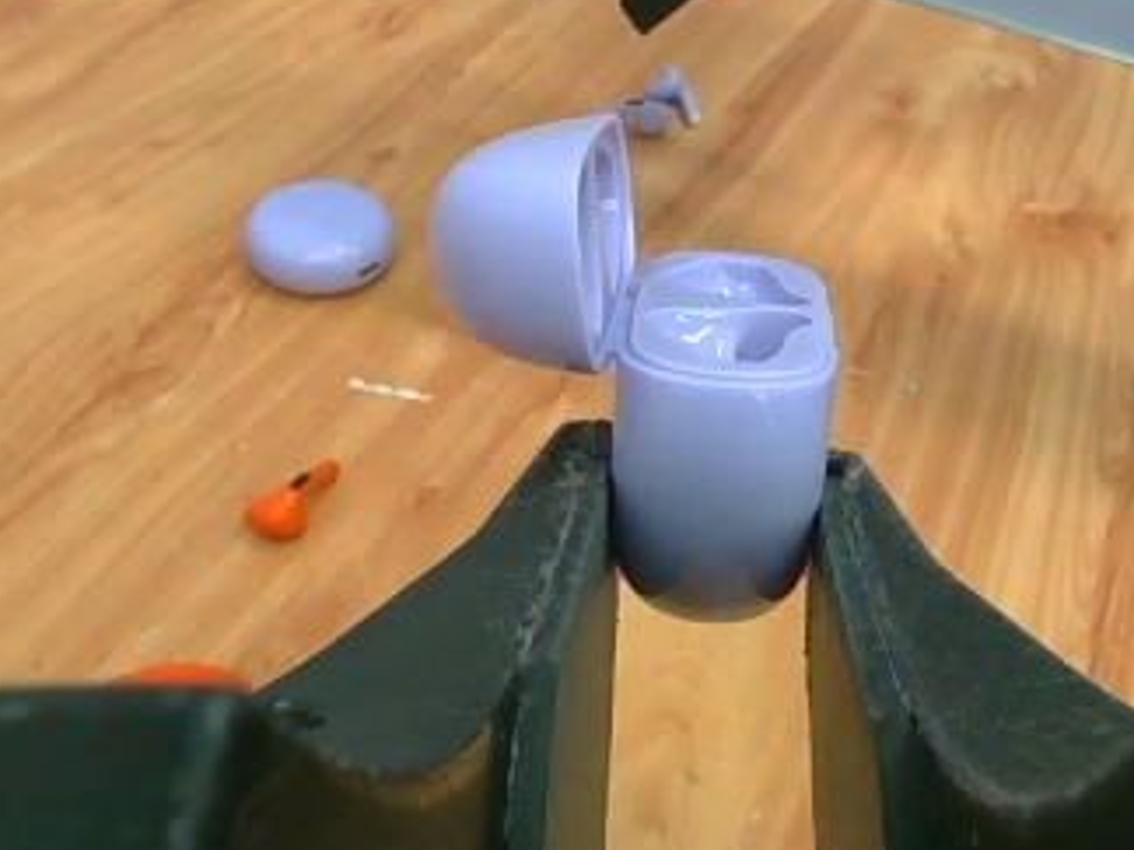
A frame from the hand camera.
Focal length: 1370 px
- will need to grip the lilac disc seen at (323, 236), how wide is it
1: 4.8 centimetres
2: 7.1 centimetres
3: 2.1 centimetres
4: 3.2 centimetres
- 1
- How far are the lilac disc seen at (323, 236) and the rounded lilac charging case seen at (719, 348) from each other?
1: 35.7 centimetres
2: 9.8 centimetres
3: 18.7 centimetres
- 1
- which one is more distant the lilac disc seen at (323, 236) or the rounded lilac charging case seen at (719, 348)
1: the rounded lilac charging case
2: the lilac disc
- 2
